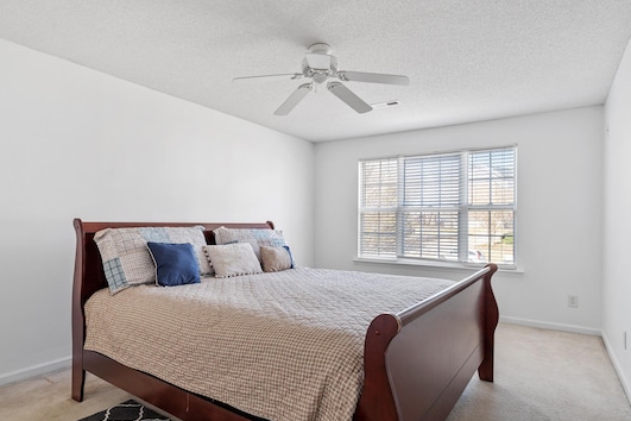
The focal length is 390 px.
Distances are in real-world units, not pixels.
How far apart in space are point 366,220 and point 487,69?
2.82 metres

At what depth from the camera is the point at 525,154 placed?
4402 mm

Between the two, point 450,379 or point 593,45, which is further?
point 593,45

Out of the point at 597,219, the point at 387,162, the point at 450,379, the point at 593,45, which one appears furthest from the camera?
the point at 387,162

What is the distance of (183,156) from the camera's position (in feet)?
13.0

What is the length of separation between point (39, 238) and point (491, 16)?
11.2 feet

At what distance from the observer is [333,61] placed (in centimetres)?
254

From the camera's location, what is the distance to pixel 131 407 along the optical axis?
234 centimetres

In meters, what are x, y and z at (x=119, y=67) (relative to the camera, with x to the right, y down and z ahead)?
(-1.59, -1.16, 3.13)

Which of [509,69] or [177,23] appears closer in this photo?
[177,23]

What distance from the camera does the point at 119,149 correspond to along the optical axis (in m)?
3.39

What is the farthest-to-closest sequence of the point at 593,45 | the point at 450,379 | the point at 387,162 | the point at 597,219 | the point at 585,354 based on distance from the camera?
the point at 387,162
the point at 597,219
the point at 585,354
the point at 593,45
the point at 450,379

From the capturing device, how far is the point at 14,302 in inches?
107

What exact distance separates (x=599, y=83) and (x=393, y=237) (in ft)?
9.08

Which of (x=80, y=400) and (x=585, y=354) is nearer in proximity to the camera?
(x=80, y=400)

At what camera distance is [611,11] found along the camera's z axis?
228 cm

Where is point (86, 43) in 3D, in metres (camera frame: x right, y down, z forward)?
(-1.62, -1.18, 2.72)

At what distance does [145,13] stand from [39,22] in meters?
0.74

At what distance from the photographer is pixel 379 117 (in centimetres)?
449

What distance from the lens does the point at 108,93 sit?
3310 mm

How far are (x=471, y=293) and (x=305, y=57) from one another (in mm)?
1869

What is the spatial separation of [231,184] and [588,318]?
406cm

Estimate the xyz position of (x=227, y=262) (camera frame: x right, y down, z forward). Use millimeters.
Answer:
(-712, 417, 3127)
